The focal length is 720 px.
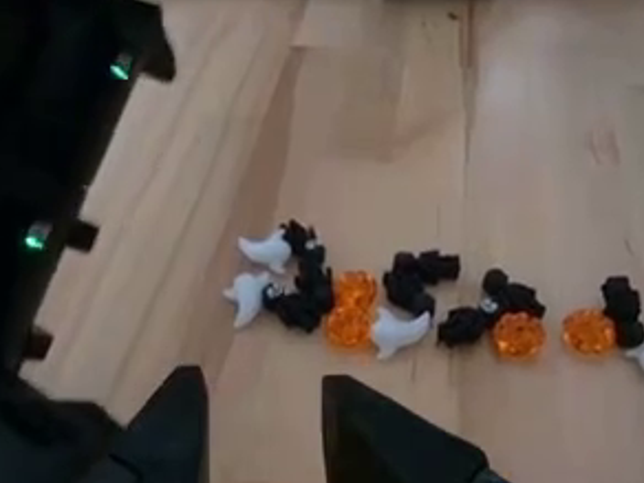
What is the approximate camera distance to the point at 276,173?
47.3cm

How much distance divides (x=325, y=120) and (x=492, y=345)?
0.225 meters

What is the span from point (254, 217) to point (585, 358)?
7.86 inches

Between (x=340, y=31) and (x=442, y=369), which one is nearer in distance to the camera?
(x=442, y=369)

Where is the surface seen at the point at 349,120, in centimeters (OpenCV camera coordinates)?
(1.8, -8.5, 51.6)

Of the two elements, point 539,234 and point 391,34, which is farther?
point 391,34

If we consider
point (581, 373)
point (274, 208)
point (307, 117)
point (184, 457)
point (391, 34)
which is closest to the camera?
point (184, 457)

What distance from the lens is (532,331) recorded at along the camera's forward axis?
35.7 cm

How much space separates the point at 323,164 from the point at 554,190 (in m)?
0.143

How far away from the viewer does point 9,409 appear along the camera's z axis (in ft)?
0.560

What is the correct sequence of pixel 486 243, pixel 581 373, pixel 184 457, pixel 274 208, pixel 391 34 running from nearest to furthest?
pixel 184 457, pixel 581 373, pixel 486 243, pixel 274 208, pixel 391 34

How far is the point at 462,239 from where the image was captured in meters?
0.419

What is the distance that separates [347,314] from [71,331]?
0.147 metres

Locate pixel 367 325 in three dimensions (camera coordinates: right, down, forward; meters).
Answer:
(0.022, 0.042, 0.363)

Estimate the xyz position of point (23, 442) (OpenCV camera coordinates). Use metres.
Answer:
(-0.072, 0.048, 0.163)

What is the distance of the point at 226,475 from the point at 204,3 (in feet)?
1.637

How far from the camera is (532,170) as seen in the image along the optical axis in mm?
466

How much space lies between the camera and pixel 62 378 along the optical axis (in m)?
0.347

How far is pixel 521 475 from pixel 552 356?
69mm

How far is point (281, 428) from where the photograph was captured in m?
0.323

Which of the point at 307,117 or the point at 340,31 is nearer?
the point at 307,117

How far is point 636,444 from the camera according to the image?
0.316 meters

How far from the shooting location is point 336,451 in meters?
0.098
